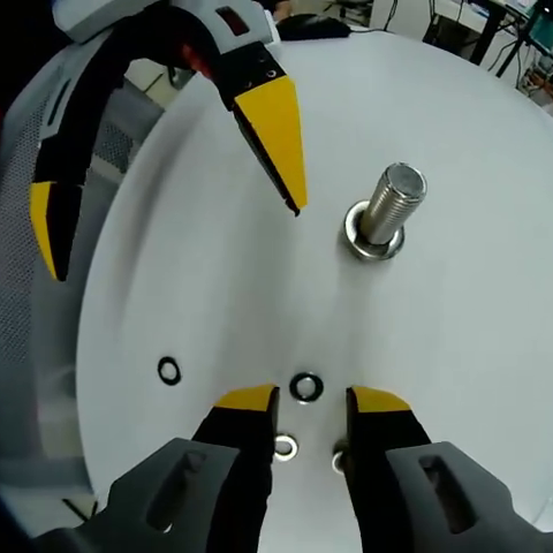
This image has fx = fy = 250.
> From this vantage point, how far off is the loose washer, in centimetres?
13.2
> How wide is the loose washer, so I know how far to open the claw, in centimetres?
1.9
> The loose washer seen at x=305, y=386 and the large upright bolt seen at x=388, y=206: distance, in centimetres?
10.4
